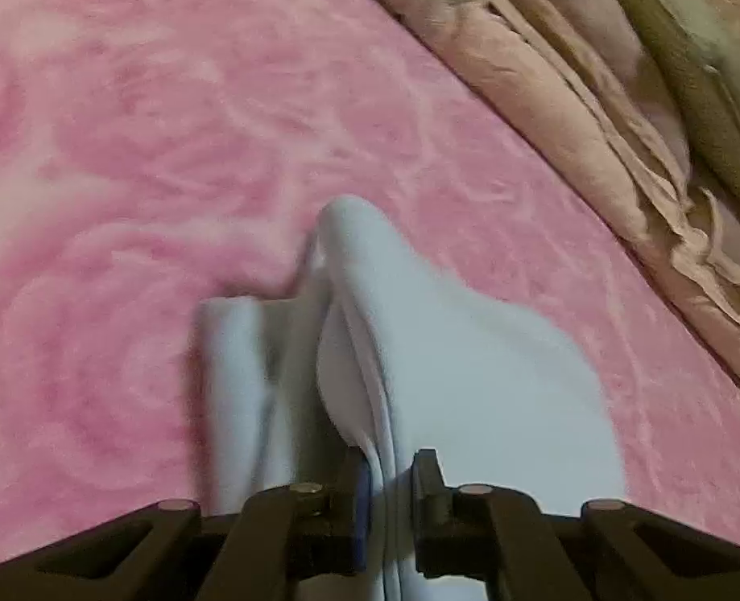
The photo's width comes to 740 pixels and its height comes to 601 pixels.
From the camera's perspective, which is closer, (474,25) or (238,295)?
(238,295)

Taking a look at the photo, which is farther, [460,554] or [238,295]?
[238,295]

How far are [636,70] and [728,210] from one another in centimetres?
28.7

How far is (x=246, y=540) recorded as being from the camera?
0.08 meters

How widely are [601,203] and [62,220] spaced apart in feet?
2.04

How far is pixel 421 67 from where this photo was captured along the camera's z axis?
51.9 centimetres

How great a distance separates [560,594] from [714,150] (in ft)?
2.68

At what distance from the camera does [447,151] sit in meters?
0.46

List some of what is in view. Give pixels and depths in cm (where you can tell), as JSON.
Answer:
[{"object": "light blue garment", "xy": [471, 365]}, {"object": "pink rose-patterned blanket", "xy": [44, 124], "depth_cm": 19.6}, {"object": "grey pillow", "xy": [713, 84], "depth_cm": 59.5}]

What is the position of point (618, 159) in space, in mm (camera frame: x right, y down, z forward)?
(290, -167, 644)

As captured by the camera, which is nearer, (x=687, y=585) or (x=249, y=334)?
(x=687, y=585)

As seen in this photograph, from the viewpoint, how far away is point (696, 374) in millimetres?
726

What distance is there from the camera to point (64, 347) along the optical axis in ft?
0.54

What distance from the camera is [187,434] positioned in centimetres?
18.0

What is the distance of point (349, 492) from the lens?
0.10 metres

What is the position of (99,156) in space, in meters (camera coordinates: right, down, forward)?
(-0.105, -0.056, 0.210)

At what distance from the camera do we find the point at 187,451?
176 mm

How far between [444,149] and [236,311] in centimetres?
30.7
